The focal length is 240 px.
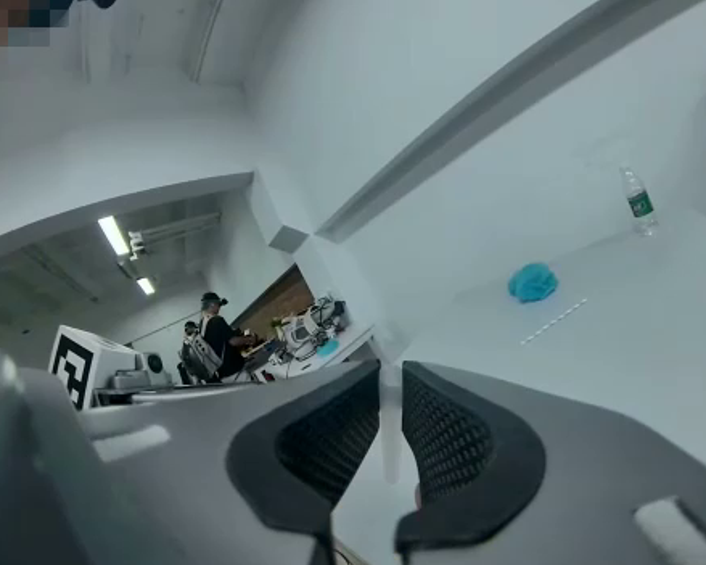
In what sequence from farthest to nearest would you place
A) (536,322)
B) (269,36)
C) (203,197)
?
1. (203,197)
2. (269,36)
3. (536,322)

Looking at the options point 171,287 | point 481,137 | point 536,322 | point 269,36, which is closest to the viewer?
point 536,322

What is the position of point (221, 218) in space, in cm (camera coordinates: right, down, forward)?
(-210.1, -94.9, 361.0)

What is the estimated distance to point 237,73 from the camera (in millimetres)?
1650

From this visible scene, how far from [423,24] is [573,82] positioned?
0.670 meters

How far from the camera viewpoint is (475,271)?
1.132 meters

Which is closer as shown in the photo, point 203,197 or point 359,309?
point 359,309

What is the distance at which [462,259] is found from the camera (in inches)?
45.68

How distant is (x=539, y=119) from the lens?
644 mm

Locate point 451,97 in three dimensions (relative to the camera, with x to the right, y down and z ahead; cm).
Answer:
(37.1, -73.3, 74.4)

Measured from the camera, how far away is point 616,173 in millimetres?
516

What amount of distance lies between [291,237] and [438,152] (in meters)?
1.227

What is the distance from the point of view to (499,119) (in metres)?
0.757

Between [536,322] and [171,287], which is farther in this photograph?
[171,287]

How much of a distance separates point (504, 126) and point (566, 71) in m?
0.345

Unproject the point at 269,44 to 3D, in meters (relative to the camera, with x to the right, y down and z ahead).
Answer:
(-0.738, -1.780, 1.344)

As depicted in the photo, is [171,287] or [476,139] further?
[171,287]

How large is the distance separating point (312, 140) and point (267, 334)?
355.6 centimetres

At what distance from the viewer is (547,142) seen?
66.1 centimetres

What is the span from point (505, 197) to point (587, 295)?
61.7cm

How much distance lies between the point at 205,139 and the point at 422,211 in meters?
1.702

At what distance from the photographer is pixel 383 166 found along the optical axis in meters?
1.123

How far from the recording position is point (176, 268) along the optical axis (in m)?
5.559
